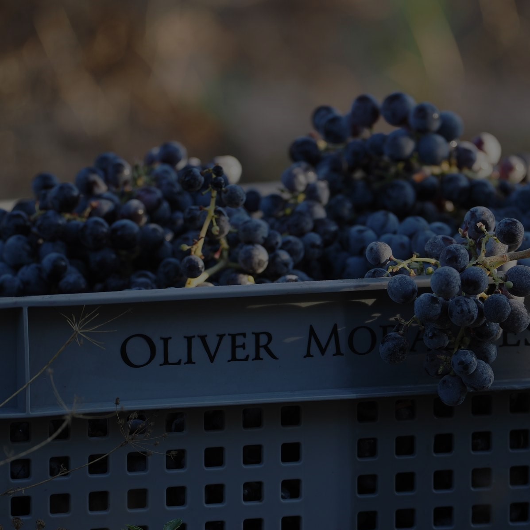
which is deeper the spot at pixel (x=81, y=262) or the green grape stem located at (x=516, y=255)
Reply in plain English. The spot at pixel (x=81, y=262) is farther.
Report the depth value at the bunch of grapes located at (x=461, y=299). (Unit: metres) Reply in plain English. The bunch of grapes located at (x=461, y=299) sits about 0.517m away.
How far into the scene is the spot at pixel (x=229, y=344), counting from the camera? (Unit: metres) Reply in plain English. 0.541m or so.
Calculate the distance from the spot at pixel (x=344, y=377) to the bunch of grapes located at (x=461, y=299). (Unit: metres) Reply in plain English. About 0.068m.
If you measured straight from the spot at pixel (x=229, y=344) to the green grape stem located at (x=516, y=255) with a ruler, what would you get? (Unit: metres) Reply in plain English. Close to 0.130m.
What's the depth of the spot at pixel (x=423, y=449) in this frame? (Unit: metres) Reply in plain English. The camera is 0.567m from the spot at pixel (x=423, y=449).
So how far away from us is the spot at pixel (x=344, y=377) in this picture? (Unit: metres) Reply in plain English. It's roughly 0.549m from the lens.
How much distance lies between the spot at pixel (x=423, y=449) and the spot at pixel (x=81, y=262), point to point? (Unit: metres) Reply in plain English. The distance is about 0.214m.
